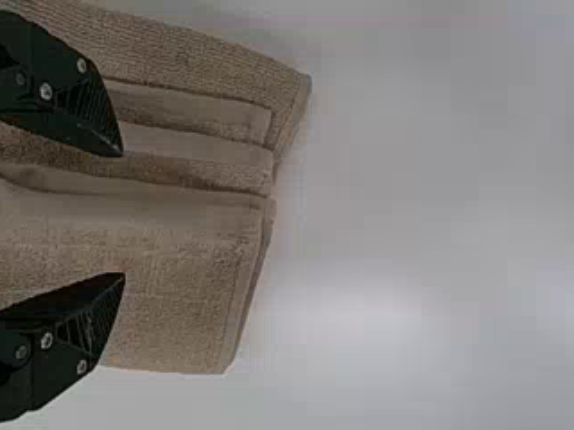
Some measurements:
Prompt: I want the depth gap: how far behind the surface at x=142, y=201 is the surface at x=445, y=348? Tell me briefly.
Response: My estimate is 183 mm.

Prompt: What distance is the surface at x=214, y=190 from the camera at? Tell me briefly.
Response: It's roughly 241 mm from the lens.

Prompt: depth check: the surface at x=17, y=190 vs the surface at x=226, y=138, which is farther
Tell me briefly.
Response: My answer is the surface at x=226, y=138.

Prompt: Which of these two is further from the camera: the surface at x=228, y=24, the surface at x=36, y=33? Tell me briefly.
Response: Probably the surface at x=228, y=24.

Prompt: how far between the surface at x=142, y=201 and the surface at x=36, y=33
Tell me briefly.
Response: 103 mm or so.

